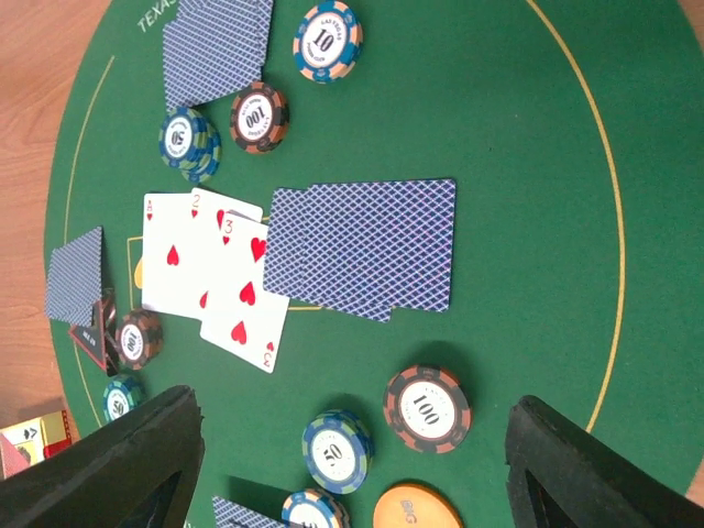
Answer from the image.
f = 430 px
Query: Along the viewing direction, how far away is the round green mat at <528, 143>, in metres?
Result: Approx. 0.184 metres
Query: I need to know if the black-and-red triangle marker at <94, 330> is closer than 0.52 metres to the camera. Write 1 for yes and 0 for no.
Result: 1
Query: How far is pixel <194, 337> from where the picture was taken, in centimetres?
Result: Approx. 29.4 centimetres
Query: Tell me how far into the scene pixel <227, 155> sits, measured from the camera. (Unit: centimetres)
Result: Approx. 27.5 centimetres
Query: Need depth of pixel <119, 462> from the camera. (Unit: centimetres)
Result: Approx. 6.5 centimetres
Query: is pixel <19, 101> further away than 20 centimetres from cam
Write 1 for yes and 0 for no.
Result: 1
